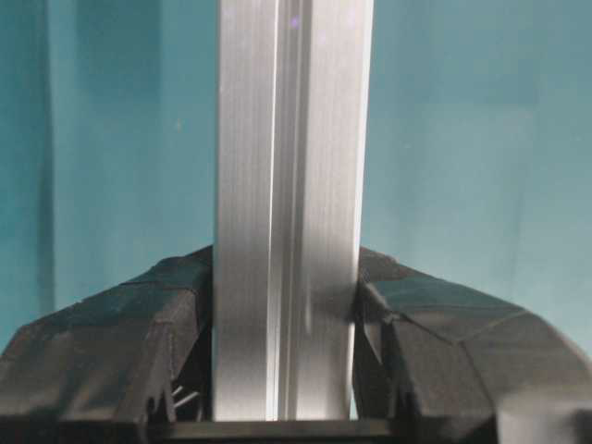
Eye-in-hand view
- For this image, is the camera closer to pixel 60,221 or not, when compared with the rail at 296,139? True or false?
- False
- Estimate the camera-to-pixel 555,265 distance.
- The range from the camera to pixel 555,265 is 425 mm.
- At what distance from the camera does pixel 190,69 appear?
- Seen from the camera, pixel 190,69 lies at a depth of 413 mm.
